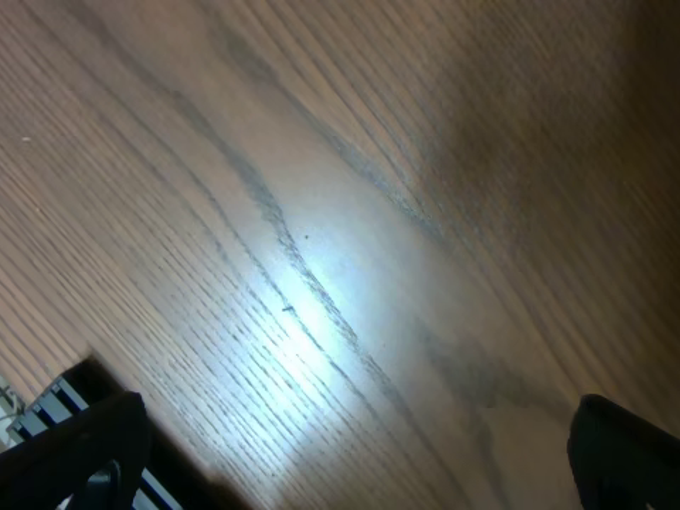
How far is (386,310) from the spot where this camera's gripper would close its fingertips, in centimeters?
14.1

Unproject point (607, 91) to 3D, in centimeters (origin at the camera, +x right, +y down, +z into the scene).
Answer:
(11.7, -7.2, 19.6)

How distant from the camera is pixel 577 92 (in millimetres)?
199

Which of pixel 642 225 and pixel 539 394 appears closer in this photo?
pixel 642 225

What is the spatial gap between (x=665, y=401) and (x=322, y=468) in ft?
0.588

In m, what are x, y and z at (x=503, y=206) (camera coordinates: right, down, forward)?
(0.077, -0.023, 0.214)

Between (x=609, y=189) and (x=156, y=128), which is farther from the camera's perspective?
(x=156, y=128)

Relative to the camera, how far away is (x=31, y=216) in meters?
0.264

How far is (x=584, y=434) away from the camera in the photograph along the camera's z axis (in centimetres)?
8.9

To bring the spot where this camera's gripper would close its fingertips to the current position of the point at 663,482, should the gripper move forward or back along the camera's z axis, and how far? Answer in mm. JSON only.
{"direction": "back", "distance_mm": 29}

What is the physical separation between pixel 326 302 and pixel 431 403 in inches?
2.99

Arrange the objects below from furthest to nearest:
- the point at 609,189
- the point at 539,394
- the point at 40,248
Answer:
the point at 40,248 → the point at 539,394 → the point at 609,189

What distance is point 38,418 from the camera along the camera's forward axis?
263 mm

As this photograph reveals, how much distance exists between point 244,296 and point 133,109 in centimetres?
11.2

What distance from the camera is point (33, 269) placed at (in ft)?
0.886

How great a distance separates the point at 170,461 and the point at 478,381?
0.185 meters

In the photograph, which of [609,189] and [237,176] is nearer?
[609,189]

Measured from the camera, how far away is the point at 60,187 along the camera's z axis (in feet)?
0.843

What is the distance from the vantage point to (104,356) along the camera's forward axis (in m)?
0.272

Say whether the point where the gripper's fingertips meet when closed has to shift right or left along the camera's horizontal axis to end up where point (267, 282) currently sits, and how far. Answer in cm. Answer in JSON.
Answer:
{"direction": "left", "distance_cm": 4.0}

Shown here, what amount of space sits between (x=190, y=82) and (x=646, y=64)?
210 mm

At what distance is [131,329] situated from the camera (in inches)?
10.41

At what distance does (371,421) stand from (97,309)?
0.168m

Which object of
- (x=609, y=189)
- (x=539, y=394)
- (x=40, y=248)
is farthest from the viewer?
(x=40, y=248)

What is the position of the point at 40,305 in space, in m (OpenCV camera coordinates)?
(-0.176, 0.029, 0.274)

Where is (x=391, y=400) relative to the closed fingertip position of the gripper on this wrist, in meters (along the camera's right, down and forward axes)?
(0.025, 0.043, 0.147)

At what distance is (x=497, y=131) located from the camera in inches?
8.19
